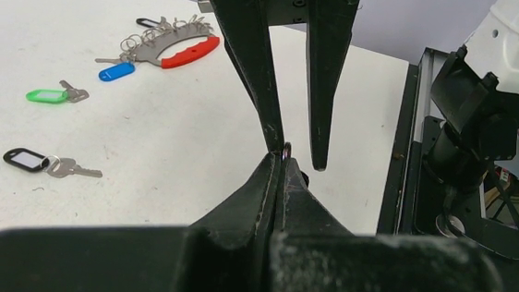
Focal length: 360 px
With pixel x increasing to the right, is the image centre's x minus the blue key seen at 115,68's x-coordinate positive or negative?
positive
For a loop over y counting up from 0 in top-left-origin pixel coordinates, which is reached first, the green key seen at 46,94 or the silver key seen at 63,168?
the green key
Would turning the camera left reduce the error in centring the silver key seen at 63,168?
yes
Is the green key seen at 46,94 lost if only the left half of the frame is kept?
no
